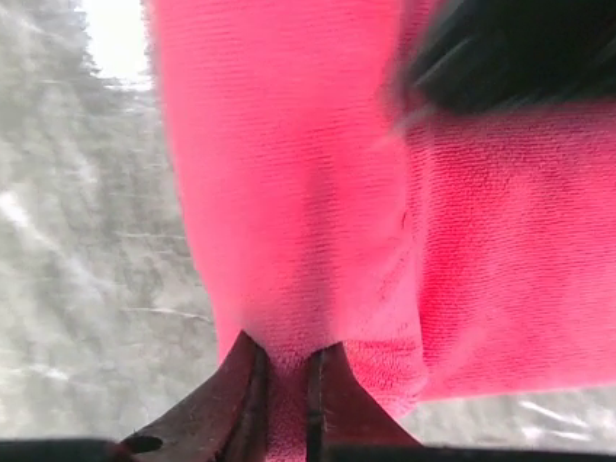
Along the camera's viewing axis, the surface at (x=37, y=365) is 174mm out.
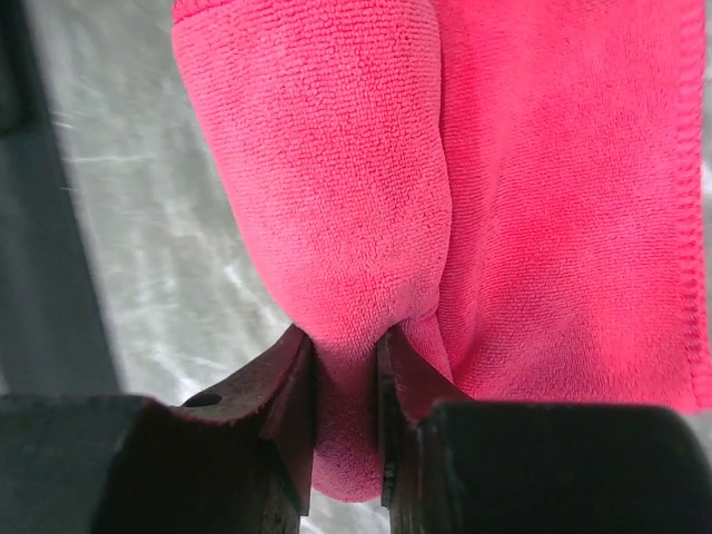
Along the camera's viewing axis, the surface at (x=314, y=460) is 115mm out.
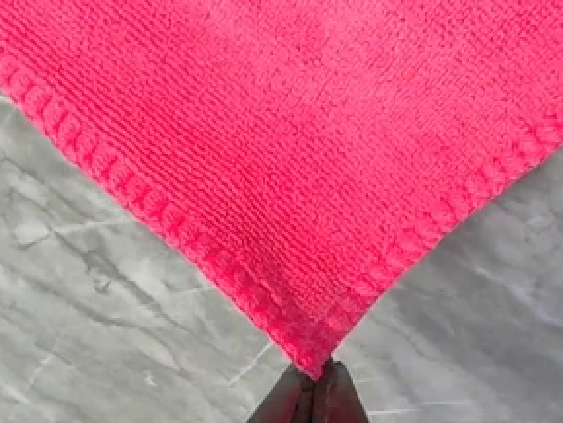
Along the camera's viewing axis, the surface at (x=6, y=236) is 193mm out.
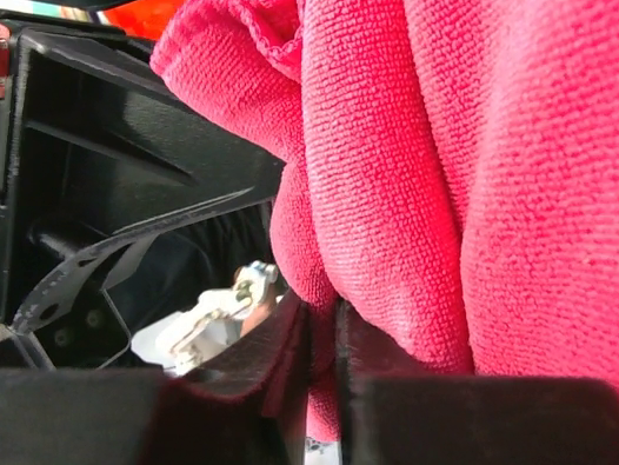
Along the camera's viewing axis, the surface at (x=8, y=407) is 34mm out.
